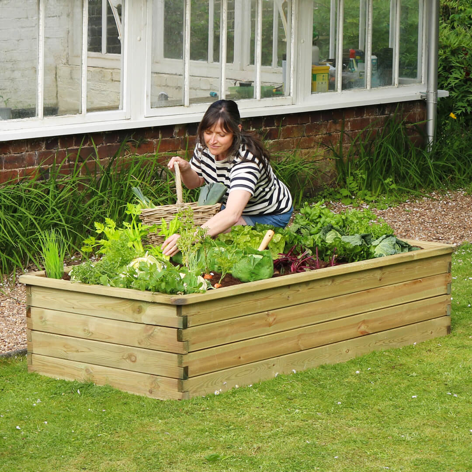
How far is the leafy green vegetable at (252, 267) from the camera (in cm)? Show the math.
Opposite edges: (230, 269), (273, 269)
Real size ≈ 21.7 cm
Size in pixels = 273 - 230 = 43 px
Focal length ≈ 1390 px
Distance from the camera = focal length × real size / size in pixels = 1390 × 21.7 / 43 = 701.5 cm
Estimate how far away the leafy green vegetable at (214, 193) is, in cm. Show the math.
Opposite edges: (199, 193), (225, 193)
Real size ≈ 14.8 cm
Size in pixels = 225 - 199 = 26 px
Distance from the camera = focal length × real size / size in pixels = 1390 × 14.8 / 26 = 791.2 cm
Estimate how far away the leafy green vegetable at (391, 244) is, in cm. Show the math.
Opposite edges: (373, 256), (417, 248)
Real size ≈ 26.2 cm
Size in pixels = √((417 - 373)² + (256 - 248)²) = 45 px
Distance from the camera = focal length × real size / size in pixels = 1390 × 26.2 / 45 = 809.3 cm
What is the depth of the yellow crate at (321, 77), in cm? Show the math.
Opposite edges: (320, 65), (320, 92)
Real size ≈ 29.5 cm
Size in pixels = 92 - 65 = 27 px
Distance from the camera = focal length × real size / size in pixels = 1390 × 29.5 / 27 = 1518.7 cm
